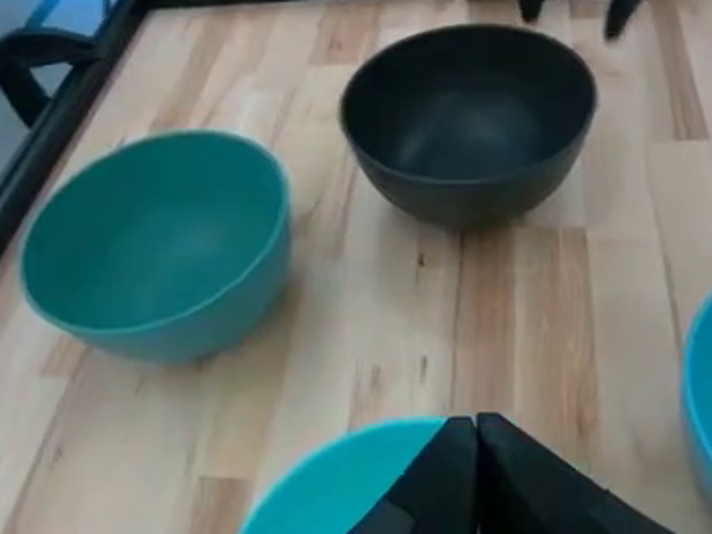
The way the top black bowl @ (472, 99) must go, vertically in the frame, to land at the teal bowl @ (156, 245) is down.
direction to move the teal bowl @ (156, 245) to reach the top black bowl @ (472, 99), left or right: right
